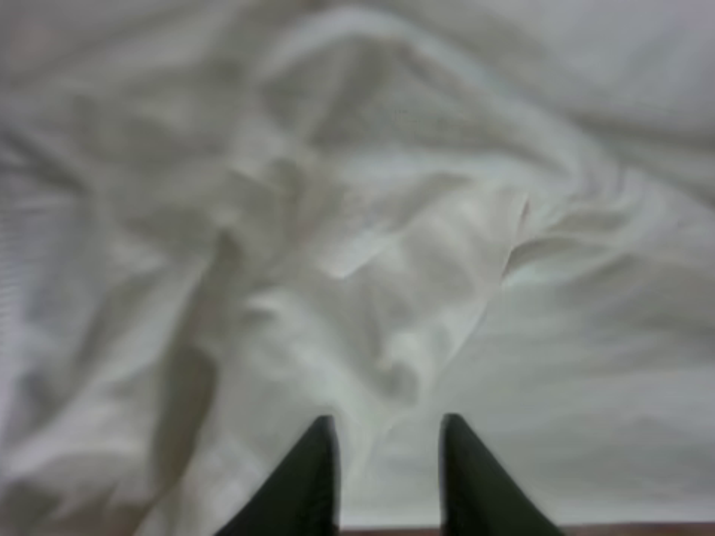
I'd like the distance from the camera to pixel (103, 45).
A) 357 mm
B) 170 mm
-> B) 170 mm
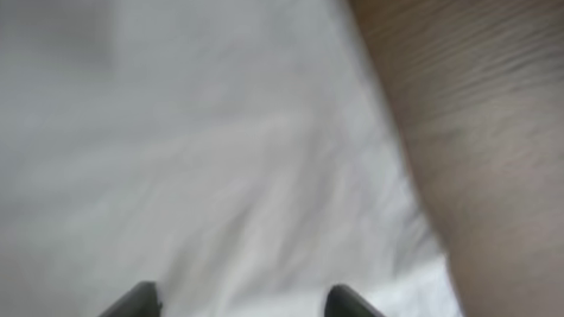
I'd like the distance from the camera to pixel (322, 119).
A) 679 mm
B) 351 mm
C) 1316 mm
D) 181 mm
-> D) 181 mm
